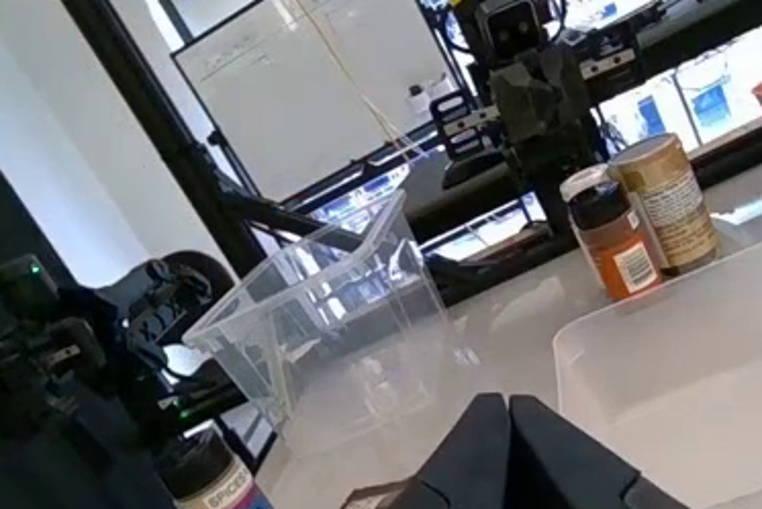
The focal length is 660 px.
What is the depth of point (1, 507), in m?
1.766
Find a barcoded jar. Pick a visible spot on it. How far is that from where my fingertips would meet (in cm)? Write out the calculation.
Where the fingertips would meet: at (513, 420), depth ≈ 10.9 cm
Barcoded jar: at (615, 242), depth ≈ 50.6 cm
Ahead = object depth - fingertip depth = 50.6 - 10.9 = 39.7 cm
Right of the fingertips ≈ 11.6 cm
Down from the fingertips ≈ -6.8 cm
Total distance = √(ahead² + right² + down²) = √(39.7² + 11.6² + (-6.8)²) = 41.9 cm
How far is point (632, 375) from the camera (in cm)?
45.0
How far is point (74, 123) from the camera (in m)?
3.027
